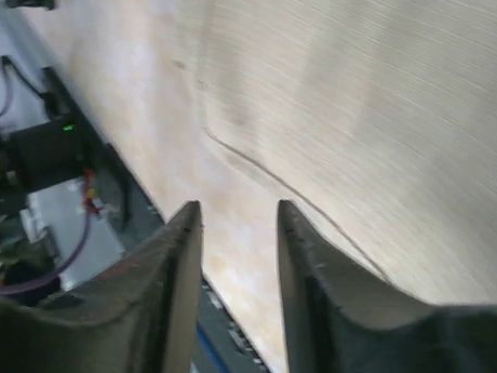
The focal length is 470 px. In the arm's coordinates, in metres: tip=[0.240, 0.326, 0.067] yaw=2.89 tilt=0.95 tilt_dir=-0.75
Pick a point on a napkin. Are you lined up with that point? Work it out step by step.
Napkin: at (464, 44)
Where the gripper would land if lowered straight down: (354, 157)
Offset right in the picture ≈ 0.035 m
Offset up in the picture ≈ 0.051 m
Picture right, in the arm's axes = (cos(yaw), sin(yaw)) = (cos(2.89), sin(2.89)) = (-0.969, 0.249)
Picture up, in the arm's axes = (-sin(yaw), cos(yaw)) = (-0.249, -0.969)
Move = offset right × picture right + offset up × picture up = 0.035 × (-0.969, 0.249) + 0.051 × (-0.249, -0.969) = (-0.047, -0.041) m
New position = tip + move = (0.240, 0.326) + (-0.047, -0.041) = (0.193, 0.285) m
Length of the move = √((-0.047)² + (-0.041)²) = 0.062 m
Lined up (within 0.02 m)? 0.062 ≥ 0.02, so no
